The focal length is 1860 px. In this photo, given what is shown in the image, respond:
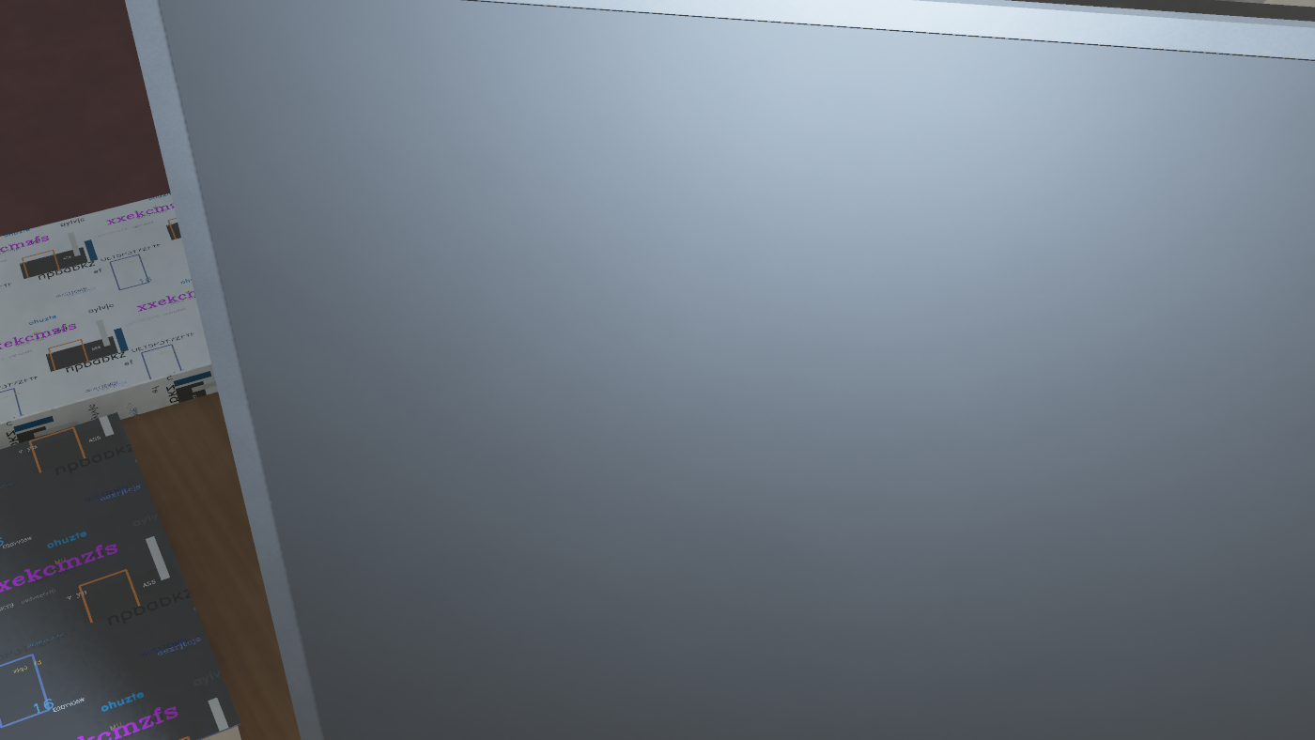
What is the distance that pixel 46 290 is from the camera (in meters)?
1.065

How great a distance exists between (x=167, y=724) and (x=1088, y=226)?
0.535m

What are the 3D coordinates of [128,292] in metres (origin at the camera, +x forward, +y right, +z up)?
(1.063, -0.302, 0.044)

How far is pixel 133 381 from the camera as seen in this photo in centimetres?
100.9

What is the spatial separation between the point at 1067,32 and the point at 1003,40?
14 mm

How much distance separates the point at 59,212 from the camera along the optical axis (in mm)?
2130

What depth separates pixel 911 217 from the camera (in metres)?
0.454

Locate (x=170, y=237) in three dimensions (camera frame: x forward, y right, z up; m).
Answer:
(1.100, -0.288, 0.079)

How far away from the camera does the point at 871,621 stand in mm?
559

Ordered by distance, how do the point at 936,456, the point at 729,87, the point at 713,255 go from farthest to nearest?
the point at 936,456 > the point at 713,255 > the point at 729,87

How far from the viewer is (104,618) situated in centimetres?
87.5

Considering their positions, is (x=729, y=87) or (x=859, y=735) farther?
(x=859, y=735)

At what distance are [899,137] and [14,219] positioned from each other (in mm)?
1863

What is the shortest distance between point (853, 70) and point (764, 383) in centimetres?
10.3

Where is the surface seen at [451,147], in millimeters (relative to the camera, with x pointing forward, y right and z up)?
(461, -51, 55)

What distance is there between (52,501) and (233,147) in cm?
51.4

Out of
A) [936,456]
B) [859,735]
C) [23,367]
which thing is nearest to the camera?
[936,456]

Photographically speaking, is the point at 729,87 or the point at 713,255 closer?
the point at 729,87

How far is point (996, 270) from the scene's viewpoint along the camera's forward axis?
46.2cm

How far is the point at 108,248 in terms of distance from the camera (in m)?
1.093

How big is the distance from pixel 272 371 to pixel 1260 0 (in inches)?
11.58

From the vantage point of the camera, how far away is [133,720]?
0.832 m
